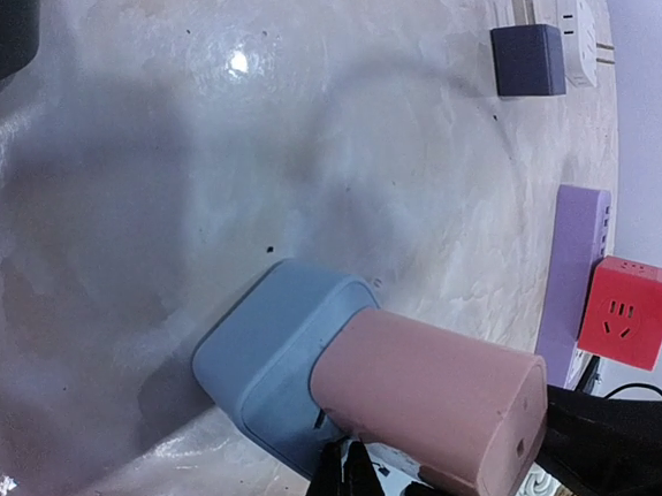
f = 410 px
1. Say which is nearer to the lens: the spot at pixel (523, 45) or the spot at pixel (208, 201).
spot at pixel (208, 201)
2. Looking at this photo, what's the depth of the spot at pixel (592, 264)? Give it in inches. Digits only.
9.2
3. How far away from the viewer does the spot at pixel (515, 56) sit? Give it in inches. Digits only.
6.2
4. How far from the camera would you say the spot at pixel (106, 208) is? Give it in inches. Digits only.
3.0
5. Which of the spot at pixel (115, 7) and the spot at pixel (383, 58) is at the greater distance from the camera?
spot at pixel (383, 58)
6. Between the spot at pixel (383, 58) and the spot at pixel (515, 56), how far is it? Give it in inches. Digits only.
3.1
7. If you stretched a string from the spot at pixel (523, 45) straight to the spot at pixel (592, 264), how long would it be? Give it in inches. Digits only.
6.2
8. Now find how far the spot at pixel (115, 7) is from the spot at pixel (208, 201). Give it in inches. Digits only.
2.0
